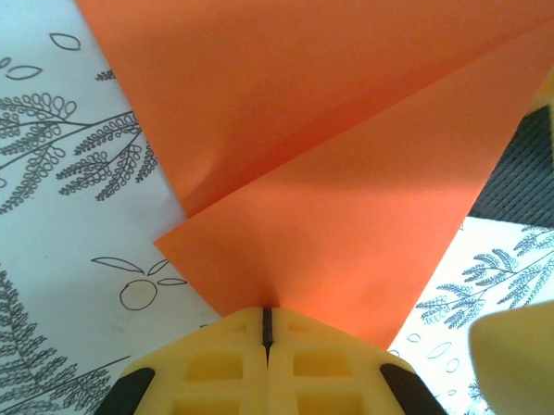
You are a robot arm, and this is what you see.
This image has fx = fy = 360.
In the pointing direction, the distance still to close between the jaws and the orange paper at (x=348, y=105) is 2.1 centimeters.
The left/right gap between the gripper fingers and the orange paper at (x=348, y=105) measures 2.0 centimeters to the right.
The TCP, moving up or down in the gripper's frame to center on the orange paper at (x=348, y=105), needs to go 5.2 centimeters up.
